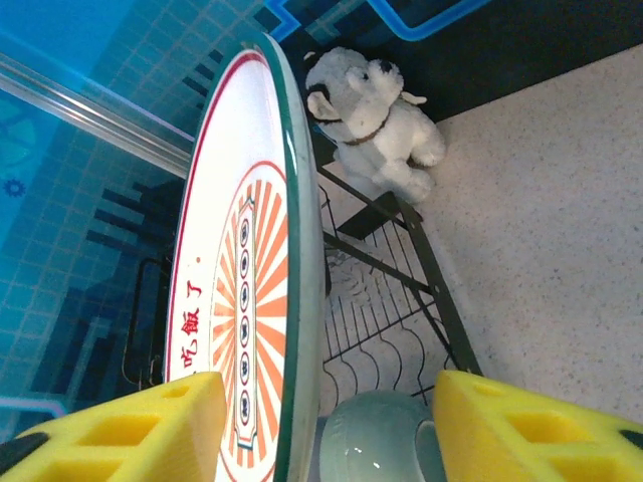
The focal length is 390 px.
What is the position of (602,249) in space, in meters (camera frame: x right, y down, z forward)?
(0.275, 0.004, 0.383)

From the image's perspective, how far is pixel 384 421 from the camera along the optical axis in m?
0.330

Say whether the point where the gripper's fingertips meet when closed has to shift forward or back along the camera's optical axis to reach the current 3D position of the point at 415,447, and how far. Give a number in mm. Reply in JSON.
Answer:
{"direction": "forward", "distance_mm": 223}

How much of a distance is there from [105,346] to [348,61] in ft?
2.077

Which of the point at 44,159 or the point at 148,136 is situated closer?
the point at 44,159

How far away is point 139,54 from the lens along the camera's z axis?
1.918 ft

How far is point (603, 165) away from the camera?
0.410m

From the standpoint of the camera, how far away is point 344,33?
1.600 feet

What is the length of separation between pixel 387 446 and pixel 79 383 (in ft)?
1.967

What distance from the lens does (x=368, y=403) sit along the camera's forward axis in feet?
1.156

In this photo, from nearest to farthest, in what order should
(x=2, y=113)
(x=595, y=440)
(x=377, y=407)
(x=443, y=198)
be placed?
(x=595, y=440) < (x=377, y=407) < (x=443, y=198) < (x=2, y=113)

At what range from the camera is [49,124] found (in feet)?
2.265

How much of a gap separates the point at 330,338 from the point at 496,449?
519mm

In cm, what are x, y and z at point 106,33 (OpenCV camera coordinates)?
(-30.9, -30.3, 55.7)

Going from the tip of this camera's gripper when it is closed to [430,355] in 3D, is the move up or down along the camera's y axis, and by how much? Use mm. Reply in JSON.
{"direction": "down", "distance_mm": 92}

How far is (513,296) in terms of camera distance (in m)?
0.429

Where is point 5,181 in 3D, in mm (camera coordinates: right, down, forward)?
(-521, -105, 638)

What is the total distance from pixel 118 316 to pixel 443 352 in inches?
23.29

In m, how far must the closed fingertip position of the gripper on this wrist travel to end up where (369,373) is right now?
0.431

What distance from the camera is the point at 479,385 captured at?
8.1cm

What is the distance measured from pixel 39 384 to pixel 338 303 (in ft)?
1.663

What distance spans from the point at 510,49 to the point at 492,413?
0.512 metres

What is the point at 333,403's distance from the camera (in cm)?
52.4

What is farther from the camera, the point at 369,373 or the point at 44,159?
the point at 44,159

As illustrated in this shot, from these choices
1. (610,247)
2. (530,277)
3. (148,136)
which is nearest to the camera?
(610,247)

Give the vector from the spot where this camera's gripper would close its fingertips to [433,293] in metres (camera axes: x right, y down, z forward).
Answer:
(0.118, 0.018, 0.331)

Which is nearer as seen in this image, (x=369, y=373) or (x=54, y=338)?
(x=369, y=373)
